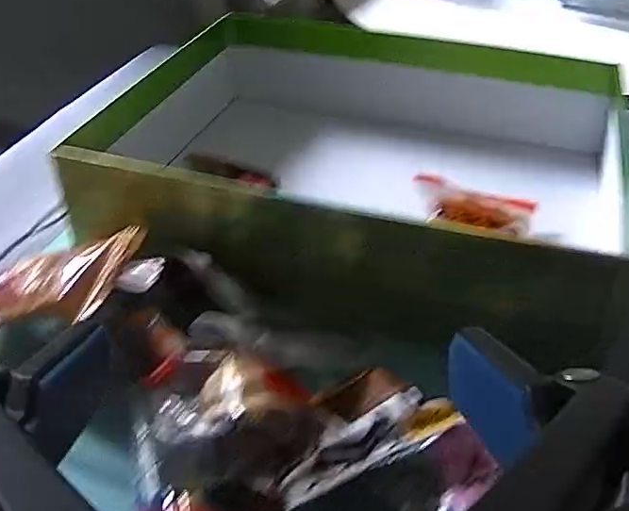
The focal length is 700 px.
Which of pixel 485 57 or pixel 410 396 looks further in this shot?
pixel 485 57

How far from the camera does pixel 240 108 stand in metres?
0.504

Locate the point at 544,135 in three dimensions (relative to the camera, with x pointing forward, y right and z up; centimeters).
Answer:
(45.0, 15.6, 7.8)

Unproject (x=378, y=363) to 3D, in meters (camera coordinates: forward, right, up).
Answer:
(0.309, 0.029, -0.048)

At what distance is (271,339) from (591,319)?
133 mm

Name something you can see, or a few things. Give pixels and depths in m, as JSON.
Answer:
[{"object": "white round table", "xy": [520, 18], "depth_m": 0.937}]

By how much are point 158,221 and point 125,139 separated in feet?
0.293

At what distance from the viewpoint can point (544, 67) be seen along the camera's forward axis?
42.3 cm

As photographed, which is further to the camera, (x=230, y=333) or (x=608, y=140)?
(x=608, y=140)

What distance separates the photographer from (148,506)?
0.798 ft

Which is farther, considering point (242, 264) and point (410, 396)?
point (242, 264)

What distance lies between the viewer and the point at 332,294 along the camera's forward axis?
0.316 meters

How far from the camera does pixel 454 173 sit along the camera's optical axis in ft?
1.427

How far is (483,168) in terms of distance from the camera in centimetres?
43.7

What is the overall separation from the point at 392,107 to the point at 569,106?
0.122 m

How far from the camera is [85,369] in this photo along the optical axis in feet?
0.380

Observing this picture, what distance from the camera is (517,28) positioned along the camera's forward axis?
2.960 feet

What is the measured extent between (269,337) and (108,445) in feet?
0.283
